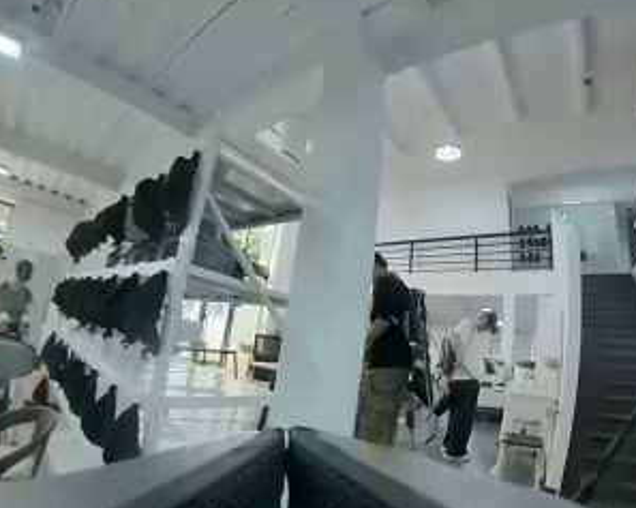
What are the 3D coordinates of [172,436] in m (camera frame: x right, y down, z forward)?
(-0.772, 0.984, 1.490)

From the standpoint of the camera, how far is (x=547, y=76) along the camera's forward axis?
15.430ft

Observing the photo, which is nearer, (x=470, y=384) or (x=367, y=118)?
(x=367, y=118)

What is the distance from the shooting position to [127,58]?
1685 millimetres

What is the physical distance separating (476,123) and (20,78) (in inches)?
285.15

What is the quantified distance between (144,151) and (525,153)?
677.2 centimetres

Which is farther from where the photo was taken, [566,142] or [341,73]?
[566,142]

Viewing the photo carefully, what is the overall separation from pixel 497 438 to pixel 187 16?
16.999 feet

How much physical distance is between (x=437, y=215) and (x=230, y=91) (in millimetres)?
5706

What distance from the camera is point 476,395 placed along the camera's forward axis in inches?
114.16

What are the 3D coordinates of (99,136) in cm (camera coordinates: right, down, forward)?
(-211.7, -117.8, 266.7)

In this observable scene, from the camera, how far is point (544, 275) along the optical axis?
5333mm

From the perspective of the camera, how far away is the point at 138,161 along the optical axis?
3137 millimetres

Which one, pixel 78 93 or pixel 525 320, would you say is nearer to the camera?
pixel 78 93

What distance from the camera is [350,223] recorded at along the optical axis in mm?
1151

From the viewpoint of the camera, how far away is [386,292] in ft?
7.04

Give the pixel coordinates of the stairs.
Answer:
[628,380]

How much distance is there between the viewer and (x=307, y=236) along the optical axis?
3.900 ft
